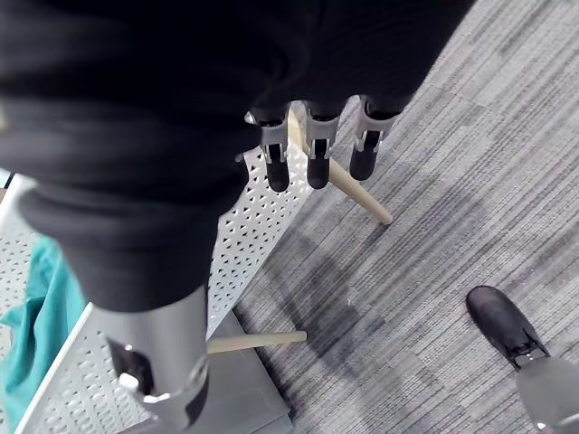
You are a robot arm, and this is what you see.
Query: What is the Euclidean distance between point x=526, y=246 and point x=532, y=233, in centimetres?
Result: It comes to 2 centimetres.
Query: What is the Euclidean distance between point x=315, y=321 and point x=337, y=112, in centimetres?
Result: It comes to 55 centimetres.
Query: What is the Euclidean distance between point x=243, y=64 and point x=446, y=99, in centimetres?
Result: It comes to 66 centimetres.
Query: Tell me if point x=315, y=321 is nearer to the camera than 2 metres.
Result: yep
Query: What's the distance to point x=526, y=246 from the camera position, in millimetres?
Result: It's about 482 millimetres away.
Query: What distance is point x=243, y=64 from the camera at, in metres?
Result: Looks like 0.05 metres.
